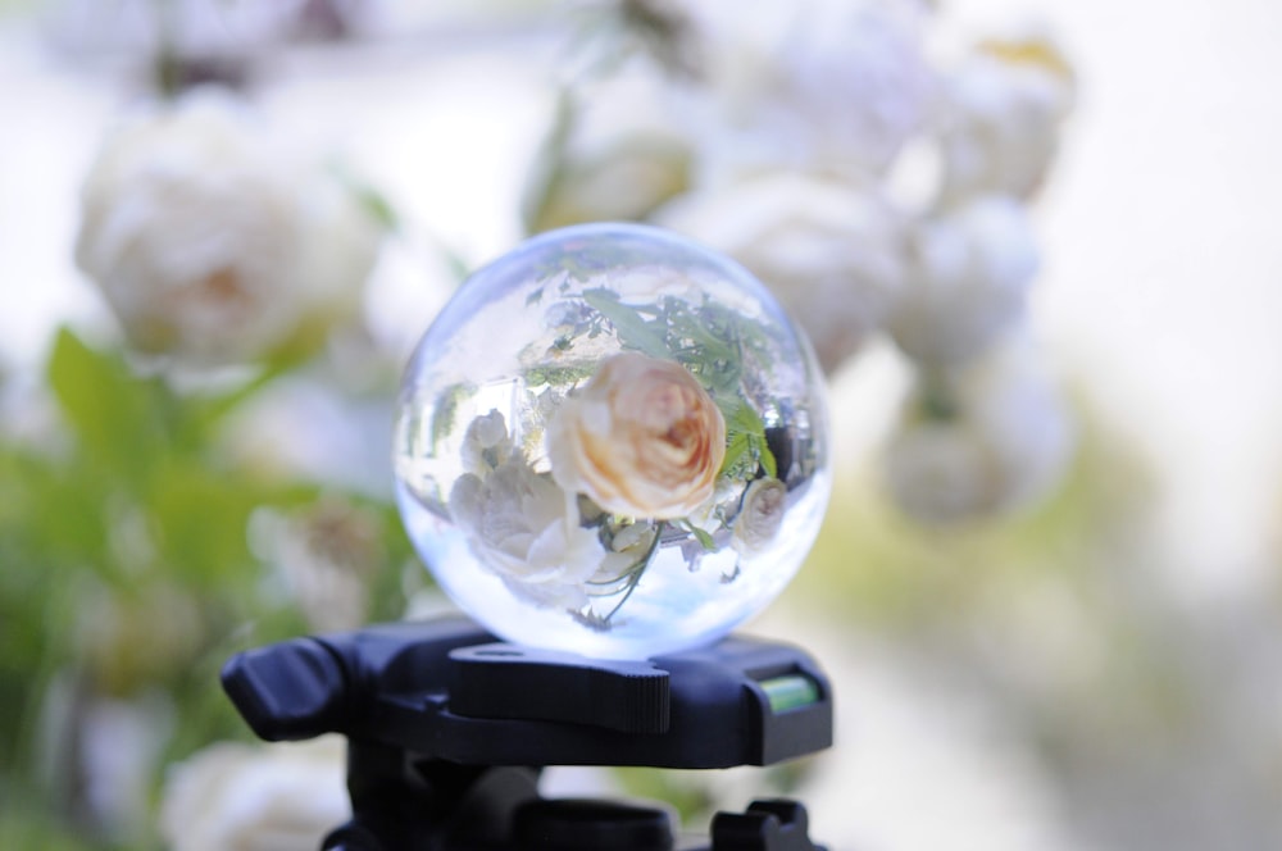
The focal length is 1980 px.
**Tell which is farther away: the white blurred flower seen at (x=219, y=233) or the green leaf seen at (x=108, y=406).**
The green leaf.

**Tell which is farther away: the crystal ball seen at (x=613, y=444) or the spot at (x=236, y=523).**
The spot at (x=236, y=523).

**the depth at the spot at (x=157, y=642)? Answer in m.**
Roughly 0.612 m from the viewpoint.

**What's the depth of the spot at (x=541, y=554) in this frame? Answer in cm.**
Close to 37.3 cm.

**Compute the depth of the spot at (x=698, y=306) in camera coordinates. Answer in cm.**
Its depth is about 38.6 cm.

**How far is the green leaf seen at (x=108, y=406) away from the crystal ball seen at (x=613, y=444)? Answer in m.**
Roughly 0.292 m in a straight line.

